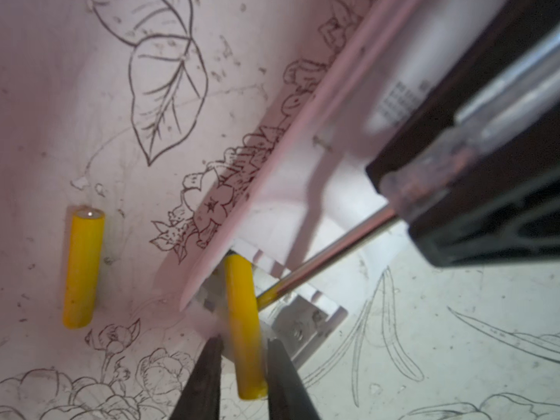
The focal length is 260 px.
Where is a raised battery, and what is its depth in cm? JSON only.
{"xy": [239, 300], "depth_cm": 8.7}
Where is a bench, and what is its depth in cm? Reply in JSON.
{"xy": [27, 99], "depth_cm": 8.6}
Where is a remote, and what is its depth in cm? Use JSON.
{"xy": [328, 159], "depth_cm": 8.1}
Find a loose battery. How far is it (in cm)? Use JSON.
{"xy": [83, 267], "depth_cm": 9.4}
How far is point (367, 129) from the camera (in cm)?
7.8
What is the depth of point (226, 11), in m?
0.082
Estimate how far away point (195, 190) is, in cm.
9.7
